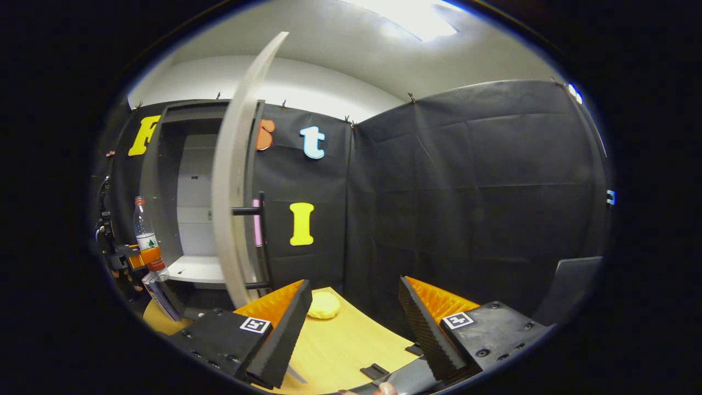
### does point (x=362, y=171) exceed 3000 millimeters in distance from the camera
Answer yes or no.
No.

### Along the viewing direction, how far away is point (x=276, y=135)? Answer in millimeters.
About 946 millimeters from the camera.

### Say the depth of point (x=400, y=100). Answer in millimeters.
I'd estimate 2096 millimeters.

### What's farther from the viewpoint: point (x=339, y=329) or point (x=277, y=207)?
point (x=277, y=207)

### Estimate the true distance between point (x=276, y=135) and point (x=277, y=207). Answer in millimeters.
My estimate is 497 millimeters.

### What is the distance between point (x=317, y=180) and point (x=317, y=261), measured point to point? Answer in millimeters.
Around 605 millimeters, point to point.

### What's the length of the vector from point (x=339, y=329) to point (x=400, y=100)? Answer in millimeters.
The distance is about 2820 millimeters.

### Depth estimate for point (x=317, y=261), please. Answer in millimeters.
I'd estimate 1076 millimeters.

